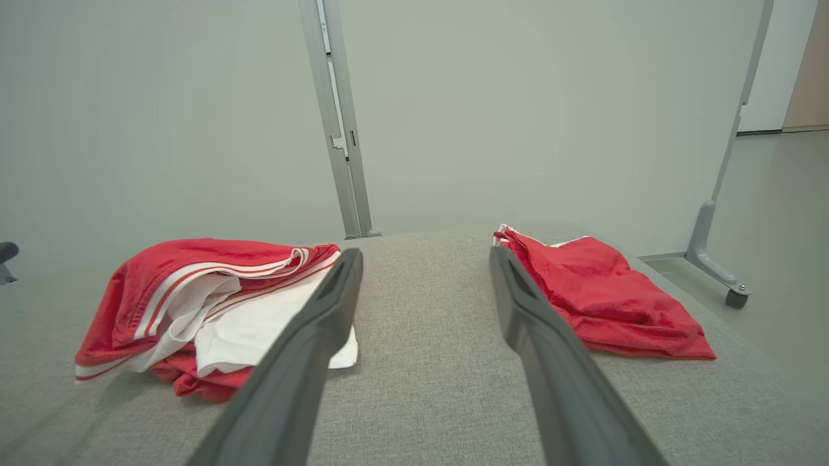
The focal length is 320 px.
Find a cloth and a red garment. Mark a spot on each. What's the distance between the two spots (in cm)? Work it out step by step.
Cloth: pixel (194, 280), depth ≈ 26.4 cm
Red garment: pixel (629, 321), depth ≈ 27.3 cm
Difference across the image ≈ 37.4 cm
Depth difference = 27.3 - 26.4 = 0.9 cm
Straight-line distance = sqrt(difference across the image^2 + depth difference^2) = sqrt(37.4^2 + 0.9^2) = 37.4 cm
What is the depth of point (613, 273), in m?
0.355
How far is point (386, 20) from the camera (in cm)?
67.4
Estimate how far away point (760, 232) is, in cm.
116.5
